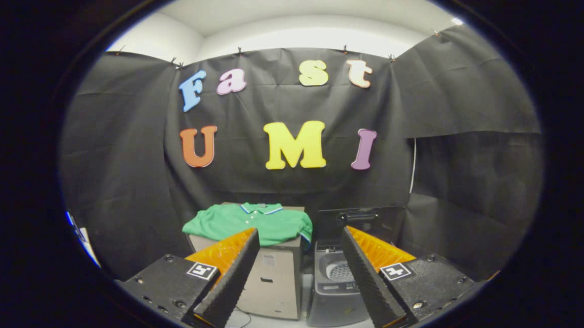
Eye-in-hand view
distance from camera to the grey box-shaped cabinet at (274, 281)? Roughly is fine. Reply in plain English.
That's 410 mm.
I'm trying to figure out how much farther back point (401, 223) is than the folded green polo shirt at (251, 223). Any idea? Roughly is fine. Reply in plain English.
Estimated 397 mm.
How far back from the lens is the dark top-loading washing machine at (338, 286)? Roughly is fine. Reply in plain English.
It's roughly 395 mm from the lens.
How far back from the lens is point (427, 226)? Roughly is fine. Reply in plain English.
Roughly 650 mm.
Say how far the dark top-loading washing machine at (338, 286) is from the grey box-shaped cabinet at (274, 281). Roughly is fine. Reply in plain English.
Somewhere around 224 mm.
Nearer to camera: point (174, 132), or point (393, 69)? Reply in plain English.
It looks like point (393, 69) is nearer.
